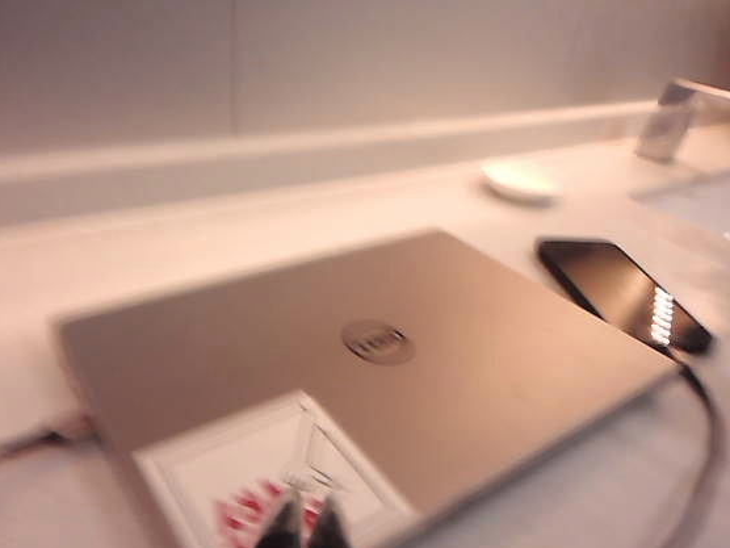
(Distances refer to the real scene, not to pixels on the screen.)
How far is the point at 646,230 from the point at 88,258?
539 mm

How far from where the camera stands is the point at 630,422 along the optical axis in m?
0.358

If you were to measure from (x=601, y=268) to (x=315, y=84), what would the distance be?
324mm

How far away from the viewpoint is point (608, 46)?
85.3cm

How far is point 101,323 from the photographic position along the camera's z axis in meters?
0.351

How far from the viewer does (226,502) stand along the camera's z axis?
0.254 metres

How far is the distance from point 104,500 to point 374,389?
0.142 m

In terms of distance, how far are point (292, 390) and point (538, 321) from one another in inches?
7.27

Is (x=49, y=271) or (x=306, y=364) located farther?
(x=49, y=271)

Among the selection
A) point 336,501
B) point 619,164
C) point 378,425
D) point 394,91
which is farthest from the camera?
point 619,164

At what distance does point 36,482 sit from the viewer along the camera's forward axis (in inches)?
10.95

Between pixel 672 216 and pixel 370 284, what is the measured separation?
43.8cm

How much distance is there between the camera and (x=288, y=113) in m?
0.594

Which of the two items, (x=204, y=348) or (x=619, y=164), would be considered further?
(x=619, y=164)

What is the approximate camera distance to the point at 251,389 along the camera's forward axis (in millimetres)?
317

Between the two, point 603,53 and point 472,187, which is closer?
point 472,187

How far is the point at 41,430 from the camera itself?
294 mm

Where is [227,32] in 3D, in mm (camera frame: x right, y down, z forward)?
(-119, -209, 521)

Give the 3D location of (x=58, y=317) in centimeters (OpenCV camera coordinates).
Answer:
(-19.8, 2.8, 38.7)

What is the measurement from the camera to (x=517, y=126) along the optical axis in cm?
78.7

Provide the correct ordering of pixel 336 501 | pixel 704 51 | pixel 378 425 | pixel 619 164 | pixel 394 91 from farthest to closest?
pixel 704 51 → pixel 619 164 → pixel 394 91 → pixel 378 425 → pixel 336 501

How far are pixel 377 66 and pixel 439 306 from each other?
0.328m

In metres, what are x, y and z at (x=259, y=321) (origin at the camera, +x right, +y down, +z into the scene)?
(-0.066, 0.030, 0.371)
